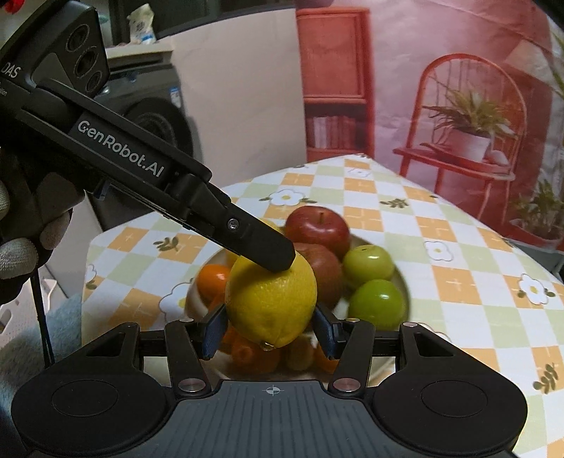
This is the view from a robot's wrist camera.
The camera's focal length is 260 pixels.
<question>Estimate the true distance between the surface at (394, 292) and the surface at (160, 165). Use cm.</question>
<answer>The vector from the surface at (394, 292) to the surface at (160, 165) has a length of 17.8 cm.</answer>
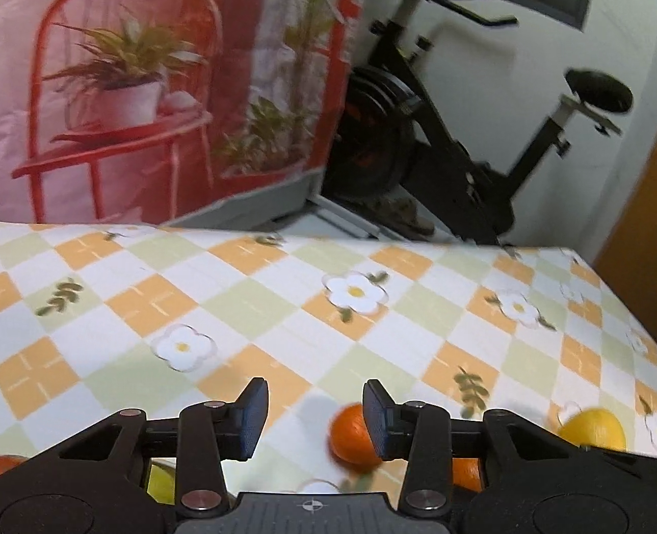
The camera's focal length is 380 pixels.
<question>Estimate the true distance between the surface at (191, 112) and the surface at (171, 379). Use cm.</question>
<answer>The vector from the surface at (191, 112) to the surface at (171, 379) has a length of 69.4 cm.</answer>
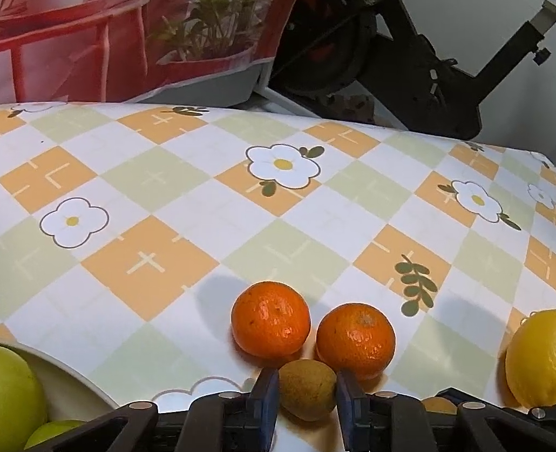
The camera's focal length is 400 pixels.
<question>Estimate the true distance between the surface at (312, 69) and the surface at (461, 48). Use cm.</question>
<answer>The vector from the surface at (312, 69) to the surface at (461, 48) has a length of 50.5 cm.</answer>
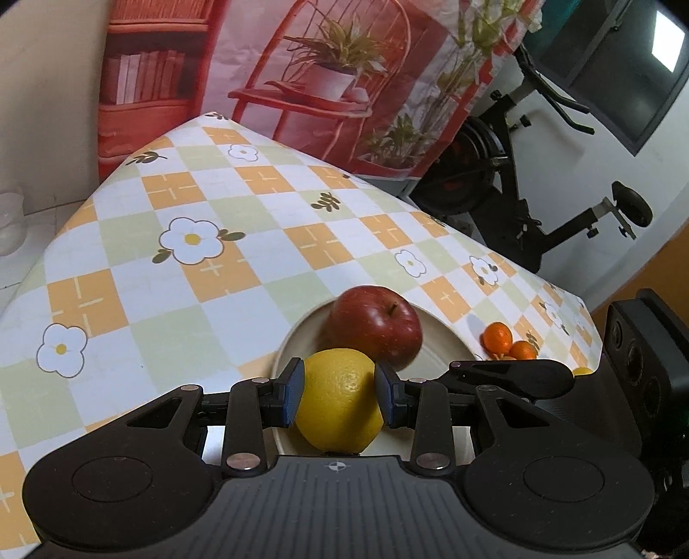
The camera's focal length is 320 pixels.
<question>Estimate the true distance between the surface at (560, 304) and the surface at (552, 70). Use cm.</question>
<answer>The vector from the surface at (560, 304) to the surface at (552, 70) has a length of 148.2 cm.</answer>
